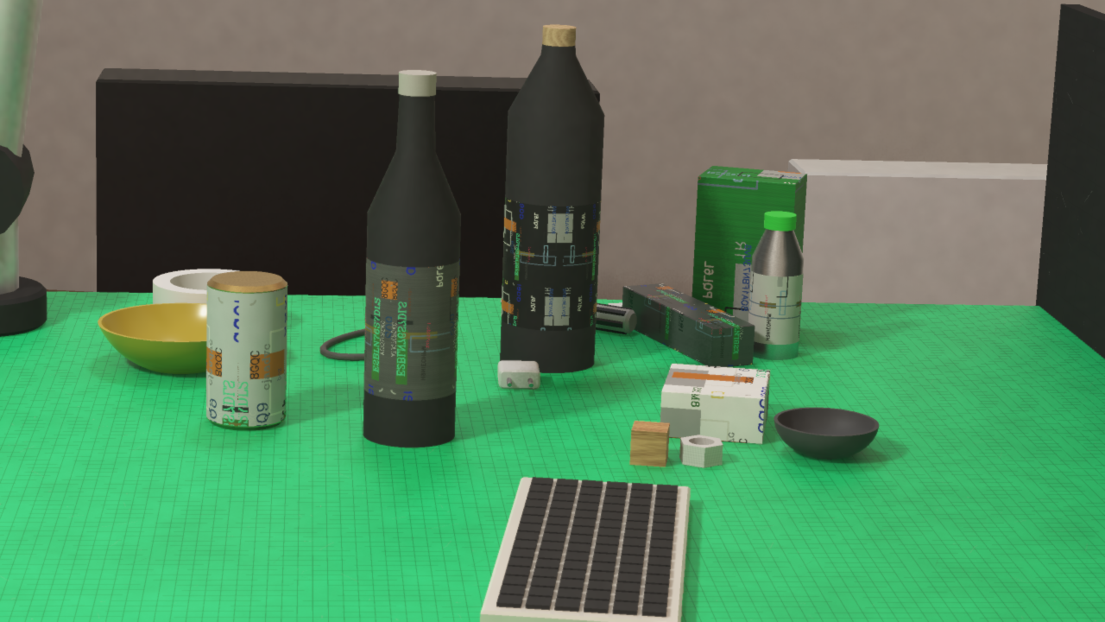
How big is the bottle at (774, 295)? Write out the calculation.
True size ~ 14.0 cm
Opposite edges: (771, 359), (780, 212)
Size in pixels = sqrt((780 - 771)**2 + (359 - 212)**2) = 147 px
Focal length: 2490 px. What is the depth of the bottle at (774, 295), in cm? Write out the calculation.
Depth = focal length * true size / size in pixels = 2490 * 14.0 / 147 = 237.1 cm
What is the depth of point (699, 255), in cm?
242.5
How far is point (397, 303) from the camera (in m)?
2.00
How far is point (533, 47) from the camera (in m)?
5.15
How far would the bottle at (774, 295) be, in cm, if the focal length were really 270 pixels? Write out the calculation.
Depth = focal length * true size / size in pixels = 270 * 14.0 / 147 = 25.7 cm
